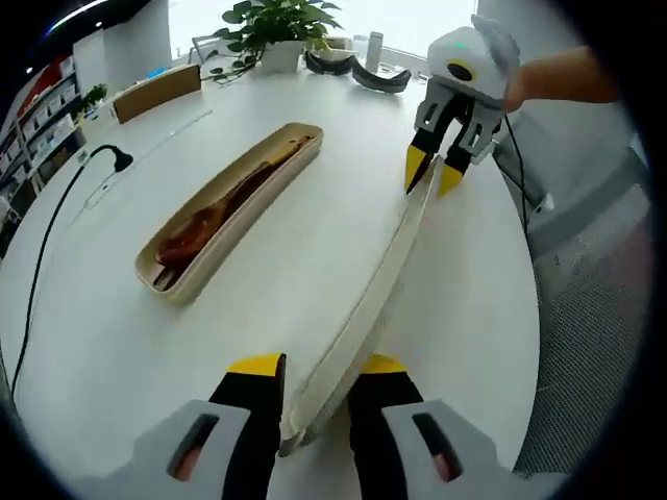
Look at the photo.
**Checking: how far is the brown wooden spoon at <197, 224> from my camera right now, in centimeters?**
14.1 centimeters.

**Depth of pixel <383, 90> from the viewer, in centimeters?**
46.5 centimeters.

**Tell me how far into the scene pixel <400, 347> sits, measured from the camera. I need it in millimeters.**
129 millimeters.

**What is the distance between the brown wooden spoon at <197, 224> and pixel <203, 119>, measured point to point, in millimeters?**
306 millimeters.

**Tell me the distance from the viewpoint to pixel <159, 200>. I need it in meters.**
0.183 meters.

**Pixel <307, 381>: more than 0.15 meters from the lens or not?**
No.

